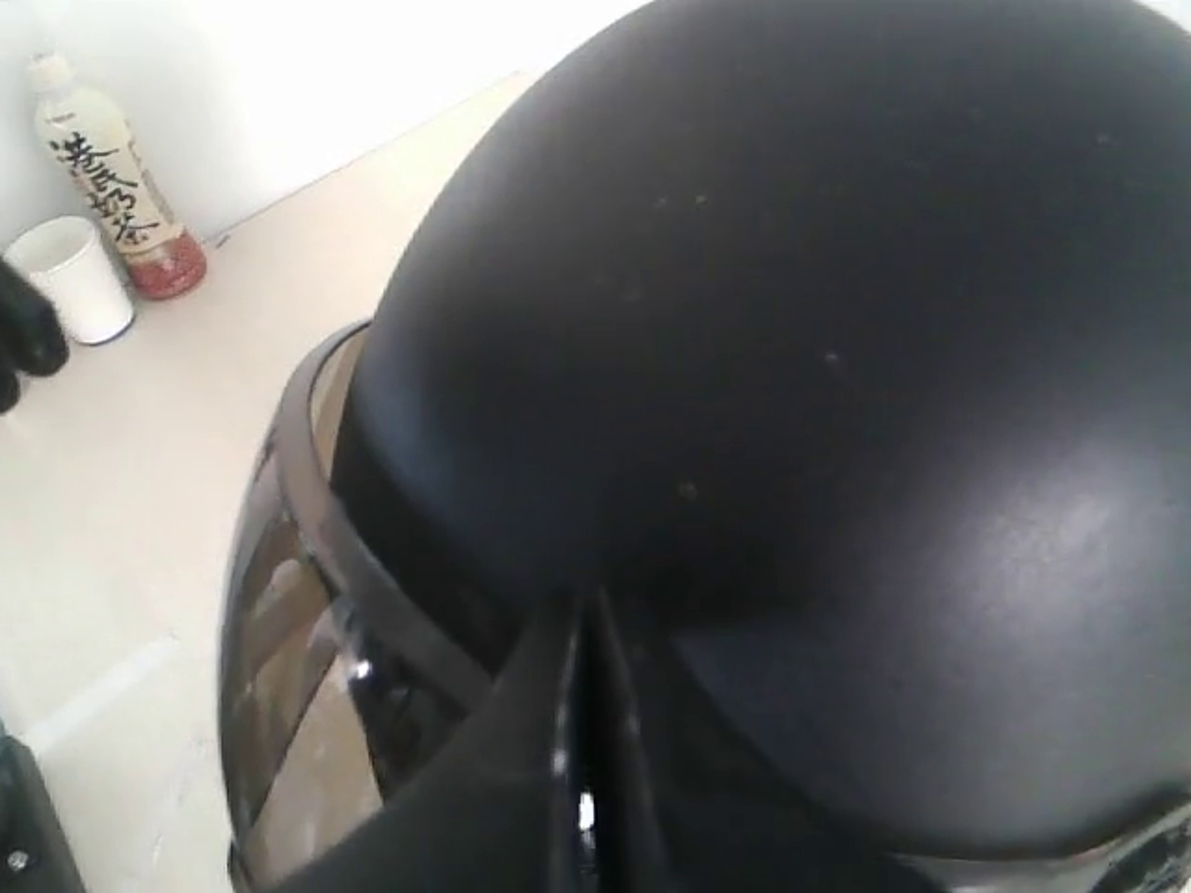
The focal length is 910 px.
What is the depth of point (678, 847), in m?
0.06
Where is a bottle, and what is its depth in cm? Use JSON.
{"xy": [110, 179], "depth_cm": 73.8}
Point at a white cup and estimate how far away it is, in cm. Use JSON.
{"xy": [71, 279], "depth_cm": 73.9}
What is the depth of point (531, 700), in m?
0.09
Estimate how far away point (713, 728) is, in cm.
8.3
